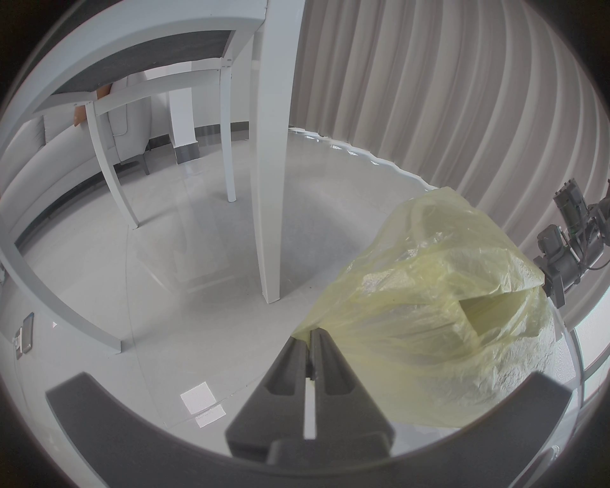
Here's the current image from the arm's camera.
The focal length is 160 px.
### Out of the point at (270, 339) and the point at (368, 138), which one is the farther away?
point at (368, 138)

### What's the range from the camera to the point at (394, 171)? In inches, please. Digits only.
41.7

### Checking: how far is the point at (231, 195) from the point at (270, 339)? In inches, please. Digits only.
17.3

